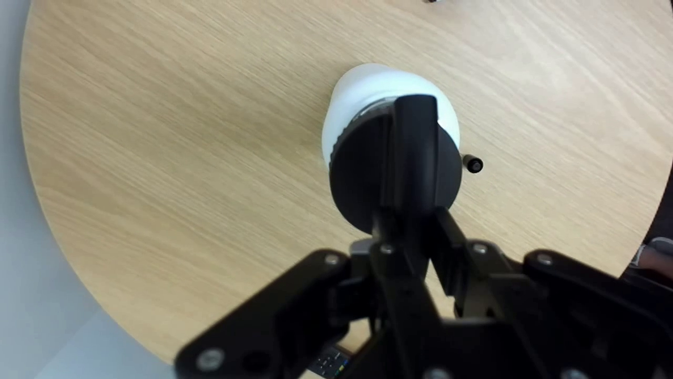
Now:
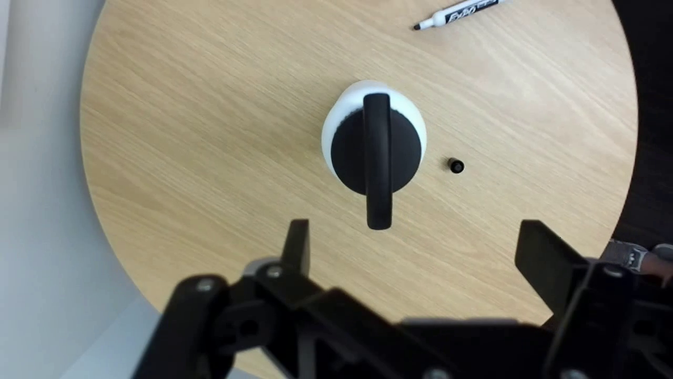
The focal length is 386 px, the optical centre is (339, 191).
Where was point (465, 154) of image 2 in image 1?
[483, 150]
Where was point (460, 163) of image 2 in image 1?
[479, 161]
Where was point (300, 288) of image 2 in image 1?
on the gripper
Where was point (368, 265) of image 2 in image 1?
hidden
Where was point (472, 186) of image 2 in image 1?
[490, 187]
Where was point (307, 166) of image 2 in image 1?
[298, 164]
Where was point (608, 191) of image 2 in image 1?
[641, 193]
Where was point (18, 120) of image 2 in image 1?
out of view
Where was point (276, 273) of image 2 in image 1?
on the gripper
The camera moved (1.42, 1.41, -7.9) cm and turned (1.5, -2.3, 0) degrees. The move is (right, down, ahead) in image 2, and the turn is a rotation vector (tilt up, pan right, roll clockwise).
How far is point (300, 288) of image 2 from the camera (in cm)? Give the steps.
In image 1: it moves with the camera, so can't triangulate
Estimated depth ≈ 10.7 cm
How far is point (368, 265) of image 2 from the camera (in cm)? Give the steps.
In image 1: hidden, so can't triangulate
Estimated depth ≈ 58.6 cm
